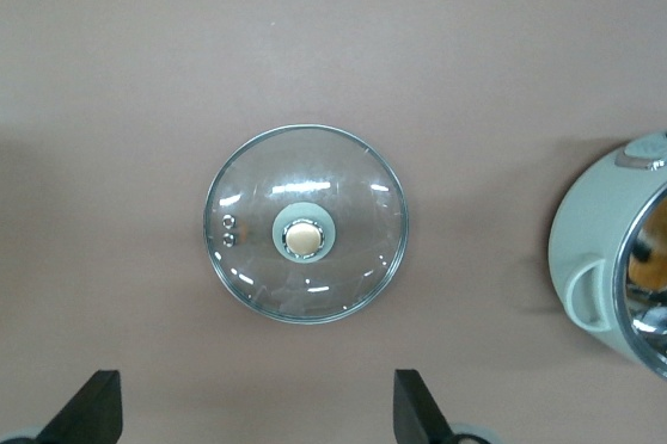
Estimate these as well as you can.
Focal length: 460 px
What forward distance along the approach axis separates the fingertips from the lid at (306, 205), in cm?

around 36.8 cm

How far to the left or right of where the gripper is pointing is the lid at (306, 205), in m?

0.031 m to the right

